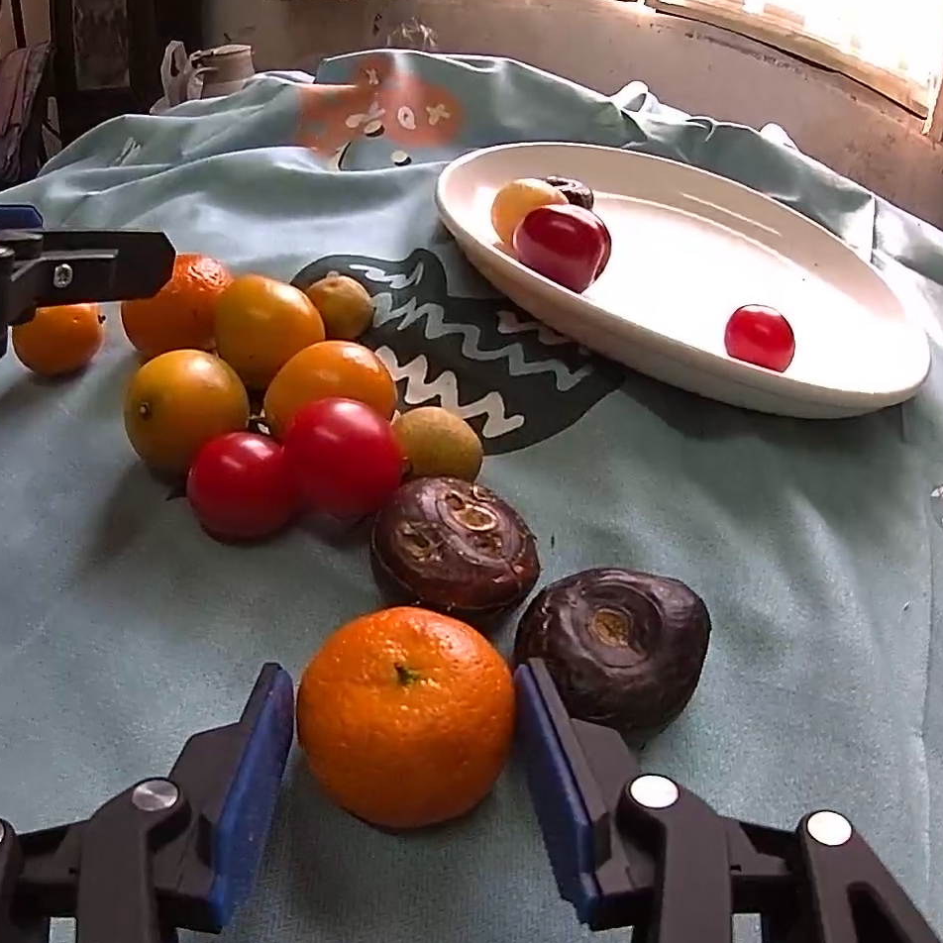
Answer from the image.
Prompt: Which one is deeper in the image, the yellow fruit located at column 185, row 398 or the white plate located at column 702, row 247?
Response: white plate

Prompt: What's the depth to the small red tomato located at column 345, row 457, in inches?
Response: 5.9

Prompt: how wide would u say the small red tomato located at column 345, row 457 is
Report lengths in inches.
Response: 1.1

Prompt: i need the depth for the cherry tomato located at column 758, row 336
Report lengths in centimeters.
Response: 19.5

